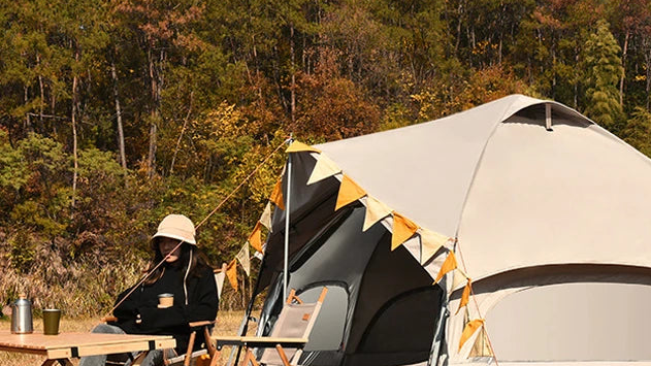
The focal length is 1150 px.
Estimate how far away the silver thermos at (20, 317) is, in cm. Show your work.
Edges: (21, 296), (21, 334)
Real size across the view ≈ 21.8 cm
Apparent size = 334 - 296 = 38 px
Depth = focal length × real size / apparent size = 1150 × 21.8 / 38 = 659.7 cm
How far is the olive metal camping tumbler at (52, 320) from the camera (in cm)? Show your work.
Edges: (51, 308), (51, 335)
Real size across the view ≈ 15.4 cm
Apparent size = 335 - 308 = 27 px
Depth = focal length × real size / apparent size = 1150 × 15.4 / 27 = 655.9 cm
